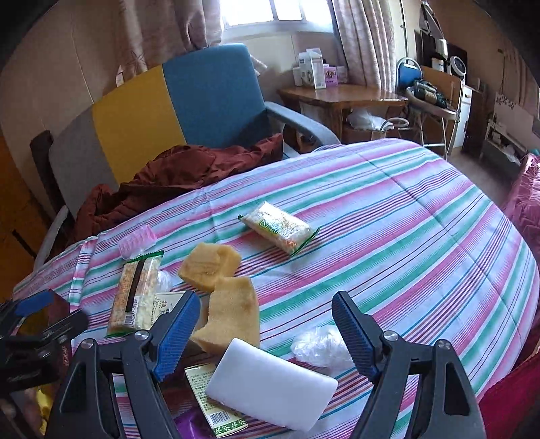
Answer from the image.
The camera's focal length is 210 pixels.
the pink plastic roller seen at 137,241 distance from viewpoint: 294 mm.
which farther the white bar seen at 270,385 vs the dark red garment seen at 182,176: The dark red garment.
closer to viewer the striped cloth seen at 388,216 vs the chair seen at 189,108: The striped cloth.
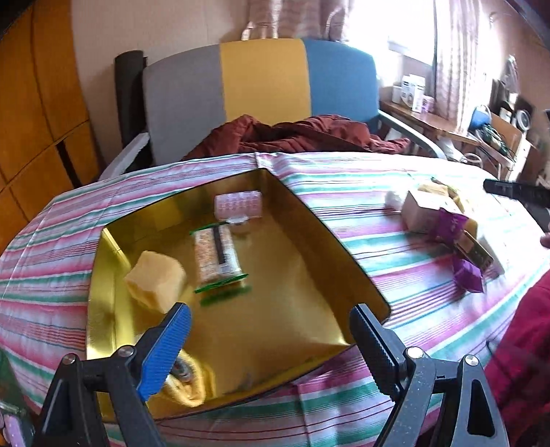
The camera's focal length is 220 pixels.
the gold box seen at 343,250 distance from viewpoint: 211 mm.
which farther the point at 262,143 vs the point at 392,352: The point at 262,143.
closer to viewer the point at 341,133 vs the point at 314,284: The point at 314,284.
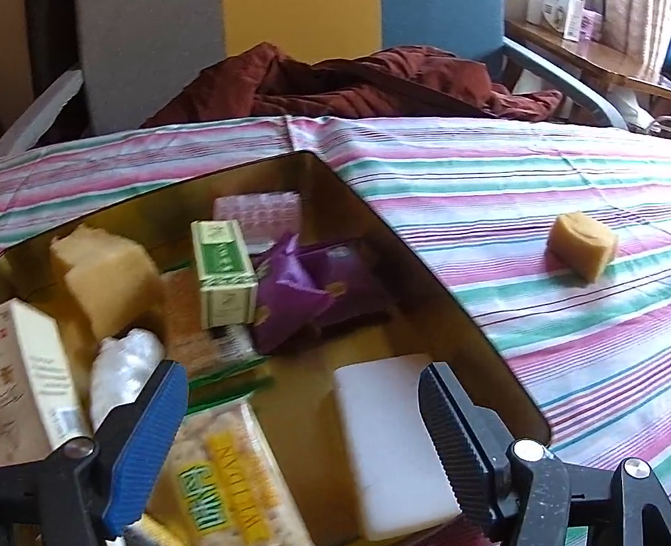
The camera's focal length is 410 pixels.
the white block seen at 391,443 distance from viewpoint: 182 mm.
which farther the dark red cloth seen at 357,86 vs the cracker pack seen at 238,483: The dark red cloth.
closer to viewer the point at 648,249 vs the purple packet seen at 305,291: The purple packet seen at 305,291.
